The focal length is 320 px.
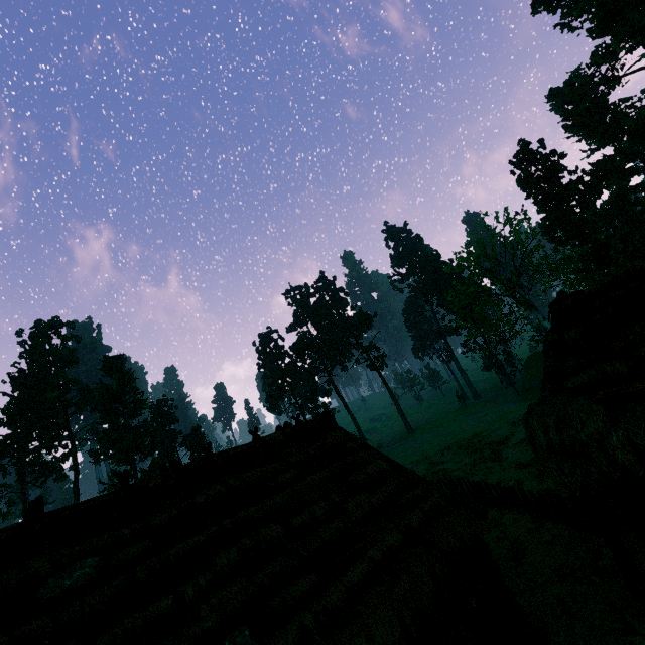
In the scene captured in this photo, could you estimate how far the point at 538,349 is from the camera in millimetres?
79750

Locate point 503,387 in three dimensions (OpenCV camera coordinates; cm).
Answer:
(3562, 1280, 6350)

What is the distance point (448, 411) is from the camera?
63375 mm

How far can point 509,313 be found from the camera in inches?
1994

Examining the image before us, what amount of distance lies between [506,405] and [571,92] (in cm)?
4622

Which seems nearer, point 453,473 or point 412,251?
point 453,473

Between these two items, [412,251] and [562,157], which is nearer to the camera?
[562,157]

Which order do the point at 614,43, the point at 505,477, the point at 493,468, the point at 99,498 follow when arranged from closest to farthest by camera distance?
the point at 99,498 < the point at 505,477 < the point at 493,468 < the point at 614,43

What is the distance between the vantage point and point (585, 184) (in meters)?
33.7

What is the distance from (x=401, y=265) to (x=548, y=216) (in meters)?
35.3

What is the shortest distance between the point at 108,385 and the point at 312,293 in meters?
40.1

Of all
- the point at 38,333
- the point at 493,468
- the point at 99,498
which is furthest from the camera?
the point at 38,333

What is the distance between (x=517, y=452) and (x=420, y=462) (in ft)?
44.1

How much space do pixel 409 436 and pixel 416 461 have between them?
23.9m

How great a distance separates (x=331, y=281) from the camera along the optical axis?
217 ft

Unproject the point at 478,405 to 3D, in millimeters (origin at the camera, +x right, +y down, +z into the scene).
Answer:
(28652, 15300, 59344)

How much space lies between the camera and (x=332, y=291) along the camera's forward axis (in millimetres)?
69312

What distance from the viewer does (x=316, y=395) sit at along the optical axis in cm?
5675

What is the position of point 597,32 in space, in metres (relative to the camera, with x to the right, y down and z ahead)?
(34.46, -36.36, 40.47)

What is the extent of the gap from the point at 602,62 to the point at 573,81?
3.19 metres

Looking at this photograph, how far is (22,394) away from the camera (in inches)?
1784

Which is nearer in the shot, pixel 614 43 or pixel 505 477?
pixel 505 477

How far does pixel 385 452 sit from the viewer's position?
55.6 meters
